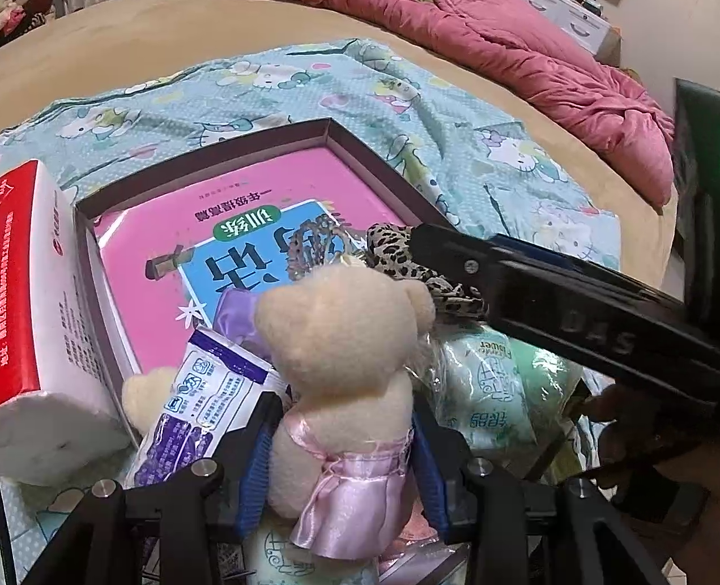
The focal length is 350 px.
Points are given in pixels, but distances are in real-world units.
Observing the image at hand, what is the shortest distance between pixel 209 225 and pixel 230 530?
20.7 centimetres

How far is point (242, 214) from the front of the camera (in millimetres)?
235

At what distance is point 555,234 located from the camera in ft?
1.00

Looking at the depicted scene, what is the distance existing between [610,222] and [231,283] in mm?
401

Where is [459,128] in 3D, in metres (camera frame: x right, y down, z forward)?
(0.112, -0.183, 0.346)

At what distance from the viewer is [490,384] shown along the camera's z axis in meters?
0.15

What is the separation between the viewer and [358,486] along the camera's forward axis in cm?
9.1

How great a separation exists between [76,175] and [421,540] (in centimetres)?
39.3

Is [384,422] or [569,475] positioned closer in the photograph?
[384,422]

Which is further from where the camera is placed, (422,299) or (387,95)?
(387,95)

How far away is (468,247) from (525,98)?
1.981 feet

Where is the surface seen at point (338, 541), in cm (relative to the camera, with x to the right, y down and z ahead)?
(-0.6, 7.4, 8.5)

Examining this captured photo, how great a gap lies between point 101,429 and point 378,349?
0.430 ft

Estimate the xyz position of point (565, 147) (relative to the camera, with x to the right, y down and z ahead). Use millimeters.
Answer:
(325, -232, 447)

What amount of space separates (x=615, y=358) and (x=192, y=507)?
0.11 meters

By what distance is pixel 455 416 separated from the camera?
14.4 cm

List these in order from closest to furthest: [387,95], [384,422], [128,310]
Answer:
[384,422] → [128,310] → [387,95]

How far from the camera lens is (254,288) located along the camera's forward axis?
0.20 m

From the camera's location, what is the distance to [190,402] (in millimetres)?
107

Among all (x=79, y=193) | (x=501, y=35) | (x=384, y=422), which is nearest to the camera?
(x=384, y=422)

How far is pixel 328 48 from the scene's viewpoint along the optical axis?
463 millimetres

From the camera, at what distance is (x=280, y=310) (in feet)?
0.33

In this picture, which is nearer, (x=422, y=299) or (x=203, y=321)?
(x=422, y=299)
